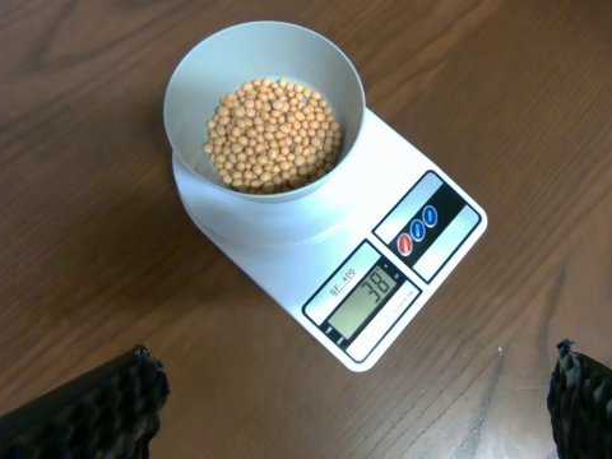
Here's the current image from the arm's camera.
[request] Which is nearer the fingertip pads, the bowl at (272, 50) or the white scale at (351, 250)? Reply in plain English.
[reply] I'd say the white scale.
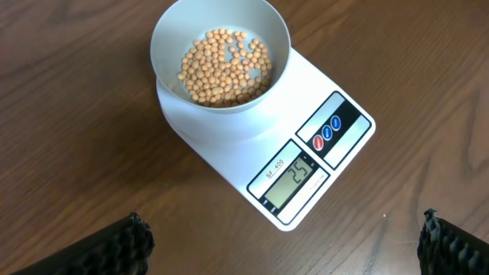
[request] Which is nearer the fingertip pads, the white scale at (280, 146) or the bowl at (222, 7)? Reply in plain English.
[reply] I'd say the white scale.
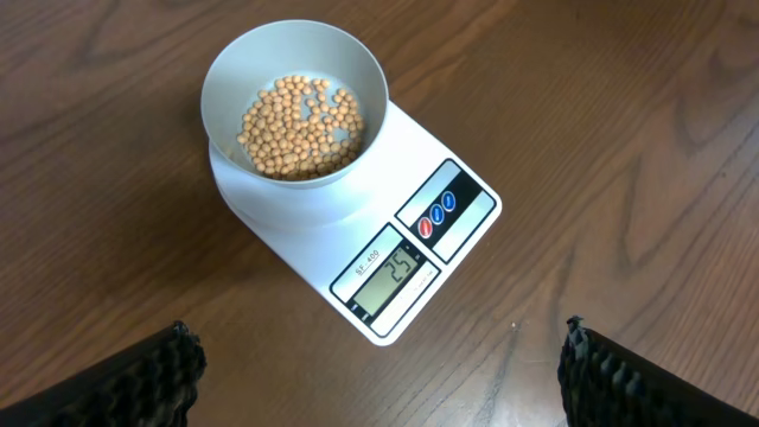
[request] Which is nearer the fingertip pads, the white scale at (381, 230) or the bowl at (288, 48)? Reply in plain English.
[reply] I'd say the white scale.
